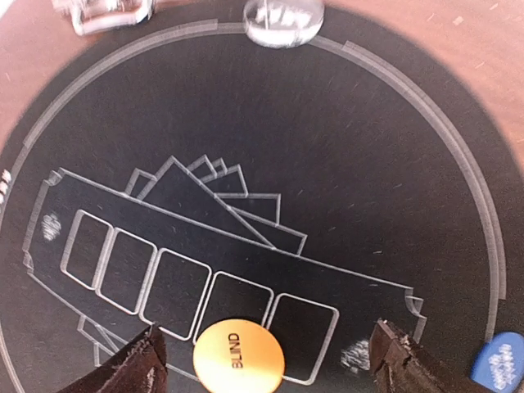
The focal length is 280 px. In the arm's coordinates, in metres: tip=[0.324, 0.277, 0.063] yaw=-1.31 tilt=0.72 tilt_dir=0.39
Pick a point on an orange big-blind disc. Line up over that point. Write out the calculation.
Orange big-blind disc: pixel (237, 355)
Spot straight below the gripper: (279, 324)
Gap right in the image ≈ -0.022 m
Gap up in the image ≈ -0.017 m
Image right, in the arm's axes = (cos(yaw), sin(yaw)) = (cos(-1.31), sin(-1.31)) = (0.258, -0.966)
Image up, in the arm's axes = (-sin(yaw), cos(yaw)) = (0.966, 0.258)
Move = gap right × image right + gap up × image up = -0.022 × (0.258, -0.966) + (-0.017) × (0.966, 0.258) = (-0.022, 0.017) m
New position = tip + move = (0.324, 0.277) + (-0.022, 0.017) = (0.302, 0.294) m
Length of the move = √((-0.022)² + 0.017²) = 0.028 m
Lined up before moving (within 0.02 m)? 0.028 ≥ 0.02, so no
